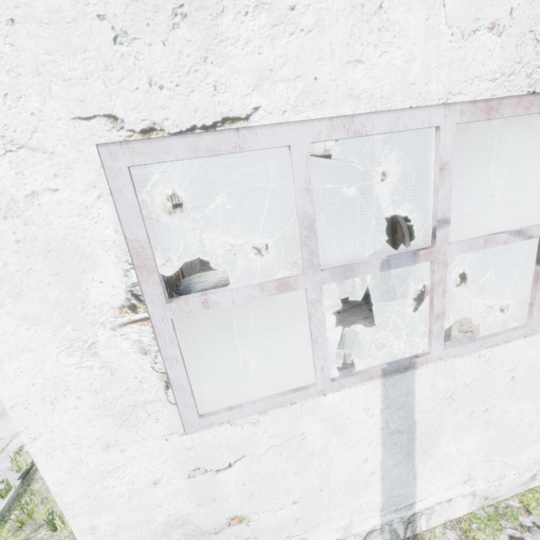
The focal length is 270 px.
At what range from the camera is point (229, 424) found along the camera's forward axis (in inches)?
101

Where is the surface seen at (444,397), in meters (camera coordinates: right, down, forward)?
(1.99, 1.46, 3.09)

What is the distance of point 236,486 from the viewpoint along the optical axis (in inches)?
110

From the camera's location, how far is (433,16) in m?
1.98

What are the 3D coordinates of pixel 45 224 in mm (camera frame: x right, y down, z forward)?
(-1516, -310, 1820)

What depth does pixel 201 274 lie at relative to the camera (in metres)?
9.14

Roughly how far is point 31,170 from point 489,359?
4555mm

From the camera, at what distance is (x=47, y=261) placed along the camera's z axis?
6.18 feet

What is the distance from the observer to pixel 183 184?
18531 mm

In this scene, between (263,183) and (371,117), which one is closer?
(371,117)

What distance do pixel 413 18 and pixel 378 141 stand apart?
70.7 feet

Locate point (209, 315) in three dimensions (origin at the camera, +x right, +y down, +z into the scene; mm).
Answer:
(-1727, 1317, 7730)

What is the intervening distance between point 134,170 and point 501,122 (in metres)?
29.0

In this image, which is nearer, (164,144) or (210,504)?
(164,144)

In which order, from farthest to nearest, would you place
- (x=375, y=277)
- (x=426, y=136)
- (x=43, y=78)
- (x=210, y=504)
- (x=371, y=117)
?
(x=426, y=136), (x=375, y=277), (x=210, y=504), (x=371, y=117), (x=43, y=78)

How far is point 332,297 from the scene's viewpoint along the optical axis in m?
10.1

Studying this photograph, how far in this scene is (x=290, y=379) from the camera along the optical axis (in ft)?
22.3

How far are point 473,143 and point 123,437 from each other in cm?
2948

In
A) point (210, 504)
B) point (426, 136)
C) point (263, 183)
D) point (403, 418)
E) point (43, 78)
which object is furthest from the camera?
point (426, 136)

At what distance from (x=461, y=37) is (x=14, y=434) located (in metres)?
10.5

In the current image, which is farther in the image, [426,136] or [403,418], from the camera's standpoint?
[426,136]

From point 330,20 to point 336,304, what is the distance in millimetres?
8454

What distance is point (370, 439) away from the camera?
119 inches
